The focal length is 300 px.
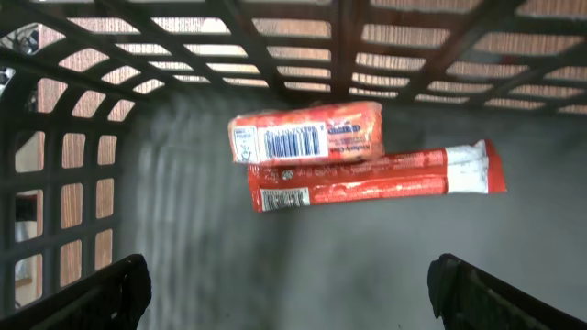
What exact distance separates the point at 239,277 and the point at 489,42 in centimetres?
19.4

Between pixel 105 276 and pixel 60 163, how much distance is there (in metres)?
0.123

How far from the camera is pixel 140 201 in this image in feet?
0.703

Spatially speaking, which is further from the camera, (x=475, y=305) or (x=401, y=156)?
(x=401, y=156)

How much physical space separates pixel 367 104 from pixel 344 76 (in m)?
0.019

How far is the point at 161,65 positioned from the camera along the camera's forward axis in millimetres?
162

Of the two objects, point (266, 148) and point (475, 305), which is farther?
point (266, 148)

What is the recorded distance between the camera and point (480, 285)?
7.5cm

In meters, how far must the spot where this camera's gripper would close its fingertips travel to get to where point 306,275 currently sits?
0.117

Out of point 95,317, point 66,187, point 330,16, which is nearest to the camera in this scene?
point 95,317

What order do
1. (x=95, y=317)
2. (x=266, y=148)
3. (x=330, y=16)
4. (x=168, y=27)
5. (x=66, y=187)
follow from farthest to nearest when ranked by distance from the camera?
1. (x=66, y=187)
2. (x=266, y=148)
3. (x=168, y=27)
4. (x=330, y=16)
5. (x=95, y=317)

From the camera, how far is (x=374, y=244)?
0.195 metres

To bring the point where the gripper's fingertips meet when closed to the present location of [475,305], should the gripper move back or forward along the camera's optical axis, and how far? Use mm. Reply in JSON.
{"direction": "back", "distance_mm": 18}

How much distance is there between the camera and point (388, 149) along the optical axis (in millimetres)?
188

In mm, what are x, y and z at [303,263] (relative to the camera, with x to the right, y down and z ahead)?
(6, 67, 203)

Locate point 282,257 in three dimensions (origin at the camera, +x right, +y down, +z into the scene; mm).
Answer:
(-8, 63, 205)

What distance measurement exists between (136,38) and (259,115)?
0.061 m

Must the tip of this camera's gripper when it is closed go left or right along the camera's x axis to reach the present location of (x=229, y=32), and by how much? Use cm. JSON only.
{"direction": "left", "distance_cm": 2.3}

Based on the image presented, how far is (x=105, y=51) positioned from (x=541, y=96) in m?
0.206

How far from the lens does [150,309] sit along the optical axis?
0.723ft

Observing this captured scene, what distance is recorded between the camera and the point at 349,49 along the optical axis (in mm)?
114

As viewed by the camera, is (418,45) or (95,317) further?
(418,45)

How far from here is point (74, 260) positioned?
7.10 inches

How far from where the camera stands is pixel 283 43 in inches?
4.58

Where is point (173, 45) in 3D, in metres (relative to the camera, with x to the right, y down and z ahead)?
(-0.052, -0.053, 0.129)

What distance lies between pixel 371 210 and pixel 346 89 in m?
0.080

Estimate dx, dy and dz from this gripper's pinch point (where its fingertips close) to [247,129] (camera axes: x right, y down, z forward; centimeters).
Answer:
(-2.2, -5.1, 4.8)
